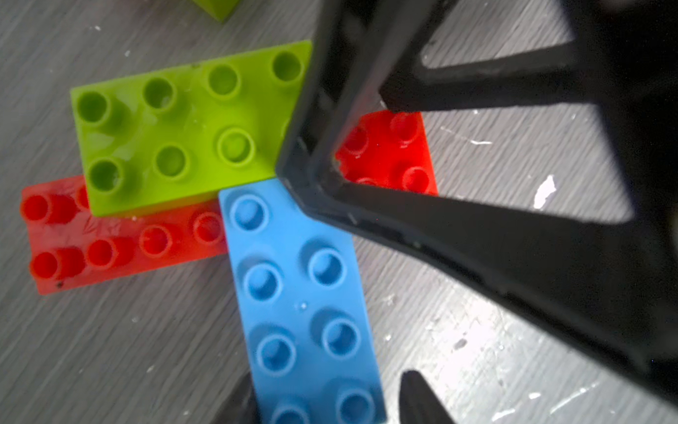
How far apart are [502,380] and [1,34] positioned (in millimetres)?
221

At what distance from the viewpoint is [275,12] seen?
0.406ft

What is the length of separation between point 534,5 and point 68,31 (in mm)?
179

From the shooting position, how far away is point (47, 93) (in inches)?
4.57

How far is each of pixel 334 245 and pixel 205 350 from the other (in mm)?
70

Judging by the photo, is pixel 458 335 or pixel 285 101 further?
pixel 458 335

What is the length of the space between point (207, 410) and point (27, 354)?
0.065 metres

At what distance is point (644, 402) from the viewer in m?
0.131

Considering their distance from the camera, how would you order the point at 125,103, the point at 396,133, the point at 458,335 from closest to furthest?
the point at 125,103 → the point at 396,133 → the point at 458,335

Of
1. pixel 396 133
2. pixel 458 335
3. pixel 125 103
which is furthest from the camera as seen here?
pixel 458 335

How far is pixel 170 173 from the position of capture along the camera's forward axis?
8.0 centimetres

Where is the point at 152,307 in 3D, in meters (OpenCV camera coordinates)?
(-0.067, 0.032, 0.116)

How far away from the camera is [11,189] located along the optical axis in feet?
0.373

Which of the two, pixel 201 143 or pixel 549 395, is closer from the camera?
pixel 201 143

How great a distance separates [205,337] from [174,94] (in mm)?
80

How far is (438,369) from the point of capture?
12.4 centimetres

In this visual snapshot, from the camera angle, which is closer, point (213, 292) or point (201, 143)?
point (201, 143)

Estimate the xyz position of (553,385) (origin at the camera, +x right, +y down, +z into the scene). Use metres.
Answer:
(0.080, 0.061, 0.128)

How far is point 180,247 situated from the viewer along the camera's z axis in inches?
3.80

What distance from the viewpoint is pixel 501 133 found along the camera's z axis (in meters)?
0.130

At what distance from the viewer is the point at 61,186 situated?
0.096 metres

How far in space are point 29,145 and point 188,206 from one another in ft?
0.248

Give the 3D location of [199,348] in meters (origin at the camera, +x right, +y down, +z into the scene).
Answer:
(-0.050, 0.046, 0.117)
